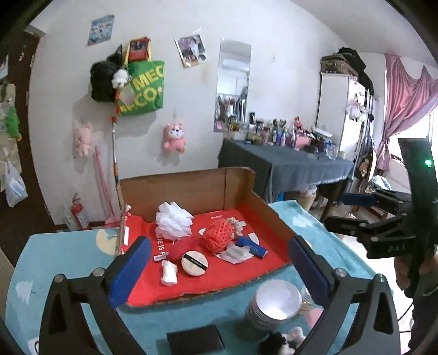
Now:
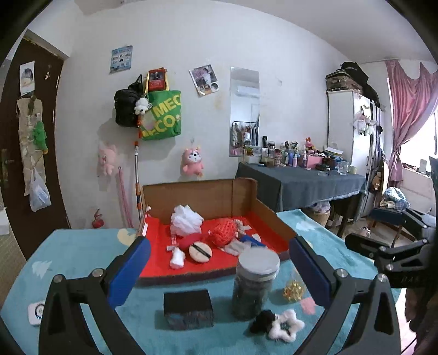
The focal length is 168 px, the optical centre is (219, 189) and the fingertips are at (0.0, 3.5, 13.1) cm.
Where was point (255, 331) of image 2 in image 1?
[265, 353]
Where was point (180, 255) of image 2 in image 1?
[172, 269]
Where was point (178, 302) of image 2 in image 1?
[184, 344]
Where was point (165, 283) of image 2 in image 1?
[159, 305]
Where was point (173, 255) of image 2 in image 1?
[164, 270]
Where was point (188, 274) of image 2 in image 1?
[184, 294]
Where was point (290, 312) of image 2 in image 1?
[297, 330]
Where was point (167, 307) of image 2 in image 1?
[172, 349]
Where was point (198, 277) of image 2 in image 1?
[194, 295]
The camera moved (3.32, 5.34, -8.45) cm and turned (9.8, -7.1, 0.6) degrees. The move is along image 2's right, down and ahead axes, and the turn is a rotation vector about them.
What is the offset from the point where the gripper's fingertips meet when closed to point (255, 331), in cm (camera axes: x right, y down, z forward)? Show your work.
Match in image 1: (265, 353)
Lens distortion: too large to triangulate
Depth by eye ~ 18.4 cm
Right of the camera ~ 5.6 cm
Down from the camera ~ 21.9 cm
From the fingertips = (right, down, depth) - fingertips = (5.6, 21.9, 18.4) - (0.0, 3.5, 13.1) = (5.6, 18.4, 5.3) cm
Between the fingers? no
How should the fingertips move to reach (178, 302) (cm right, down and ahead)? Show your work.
Match in image 1: (184, 344)
Lens distortion: too large to triangulate
Depth by eye ~ 19.2 cm
Right of the camera ~ -5.8 cm
Down from the camera ~ 15.9 cm
From the fingertips = (right, down, depth) - fingertips = (-5.8, 15.9, 19.2) - (0.0, 3.5, 13.1) = (-5.8, 12.4, 6.1) cm
Between the fingers? no
